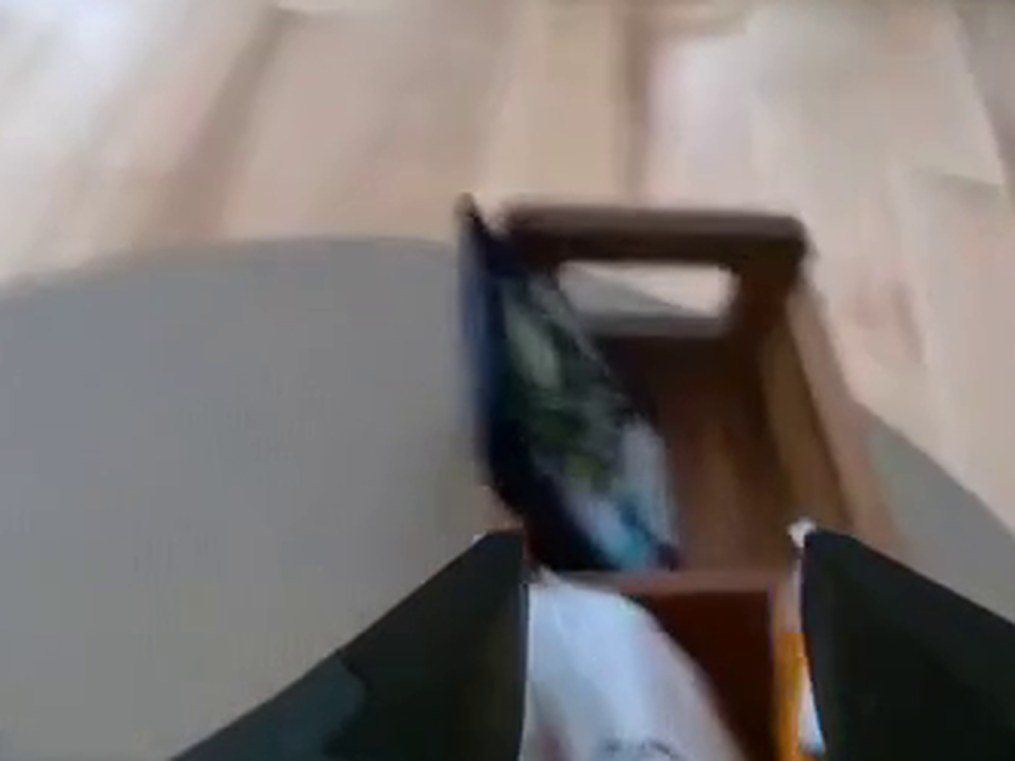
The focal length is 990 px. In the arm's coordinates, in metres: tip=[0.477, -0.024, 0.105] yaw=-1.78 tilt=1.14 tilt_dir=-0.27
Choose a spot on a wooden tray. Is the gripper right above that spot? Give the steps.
Wooden tray: pixel (738, 380)
Spot straight below the gripper: (624, 732)
Error right in the picture: about 0.038 m
Error up in the picture: about 0.114 m
Picture right, in the arm's axes = (cos(yaw), sin(yaw)) = (cos(-1.78), sin(-1.78)) = (-0.208, -0.978)
Picture up, in the arm's axes = (-sin(yaw), cos(yaw)) = (0.978, -0.208)
Move = error right * picture right + error up * picture up = 0.038 * (-0.208, -0.978) + 0.114 * (0.978, -0.208) = (0.104, -0.061) m
Target = tip + move = (0.477, -0.024) + (0.104, -0.061) = (0.581, -0.085) m
Distance to move = sqrt(0.104^2 + (-0.061)^2) = 0.121 m
Lined up (within 0.02 m)? 0.121 >= 0.02, so no
